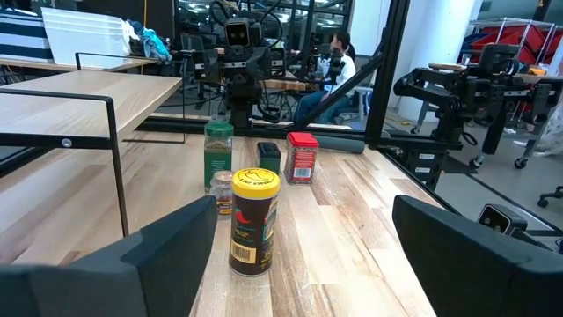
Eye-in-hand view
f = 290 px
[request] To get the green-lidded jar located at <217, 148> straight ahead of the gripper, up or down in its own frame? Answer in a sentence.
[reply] It's down in the gripper's frame.
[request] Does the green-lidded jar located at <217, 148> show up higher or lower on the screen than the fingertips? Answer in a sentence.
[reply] In the image, the green-lidded jar located at <217, 148> appears higher than the fingertips.
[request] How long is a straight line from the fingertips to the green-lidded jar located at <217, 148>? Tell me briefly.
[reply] Estimated at 35.1 cm.
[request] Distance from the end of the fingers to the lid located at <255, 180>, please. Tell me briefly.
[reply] About 17.7 cm straight-line.
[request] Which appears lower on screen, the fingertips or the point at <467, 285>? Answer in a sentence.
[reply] In the image, the point at <467, 285> appears lower than the fingertips.
